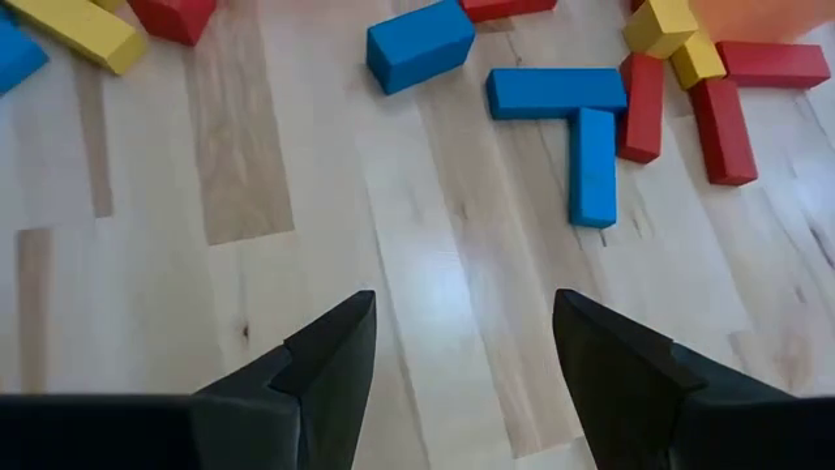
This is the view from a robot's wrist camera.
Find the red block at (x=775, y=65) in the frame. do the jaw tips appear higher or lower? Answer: lower
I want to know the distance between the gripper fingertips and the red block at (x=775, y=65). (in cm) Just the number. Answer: 35.2
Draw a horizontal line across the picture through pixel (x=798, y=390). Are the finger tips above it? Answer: yes
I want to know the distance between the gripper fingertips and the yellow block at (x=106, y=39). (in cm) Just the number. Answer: 25.3
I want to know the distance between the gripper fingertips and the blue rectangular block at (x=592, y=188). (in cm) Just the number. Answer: 18.0
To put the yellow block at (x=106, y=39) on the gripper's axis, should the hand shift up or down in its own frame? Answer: up
